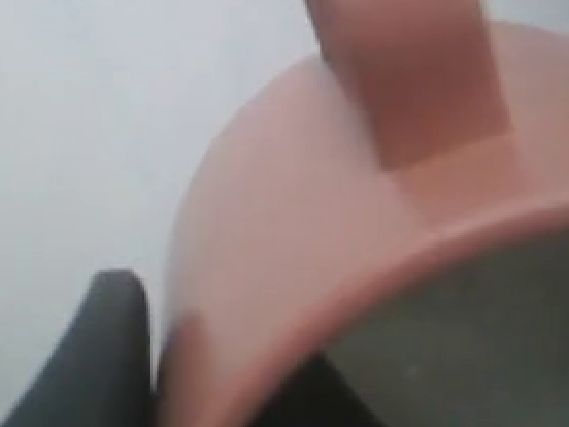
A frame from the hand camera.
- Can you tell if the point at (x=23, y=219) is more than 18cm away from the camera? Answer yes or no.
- Yes.
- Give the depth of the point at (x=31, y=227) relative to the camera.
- About 27.8cm.
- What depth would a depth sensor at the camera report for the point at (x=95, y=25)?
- About 26.5cm.
